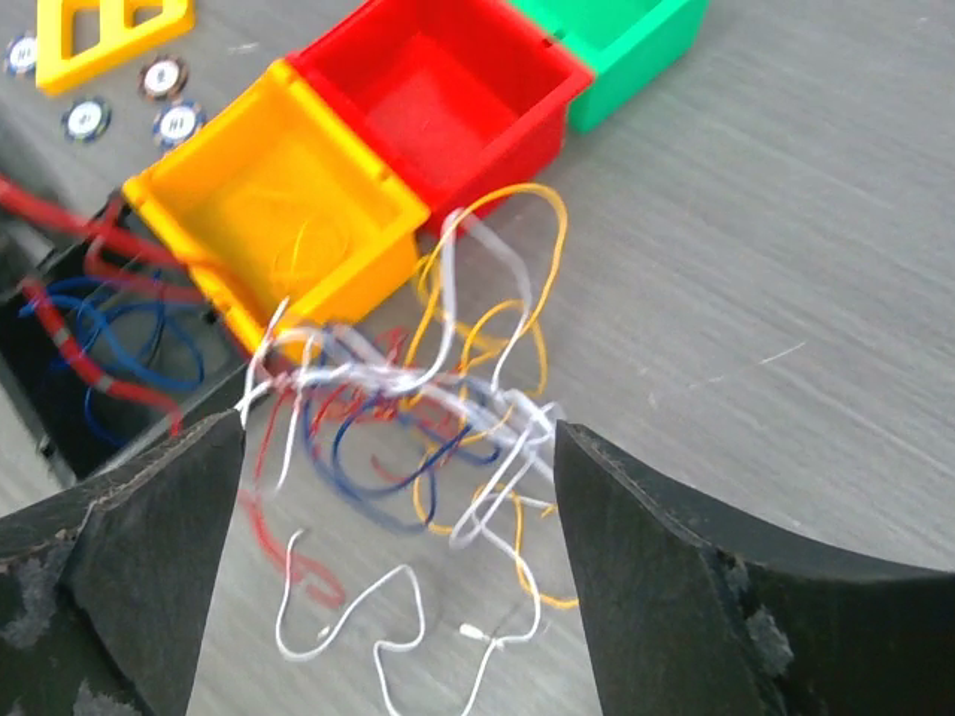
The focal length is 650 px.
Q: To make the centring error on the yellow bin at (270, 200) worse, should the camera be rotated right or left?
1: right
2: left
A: 1
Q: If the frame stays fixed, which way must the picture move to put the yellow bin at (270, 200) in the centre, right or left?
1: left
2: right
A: 2
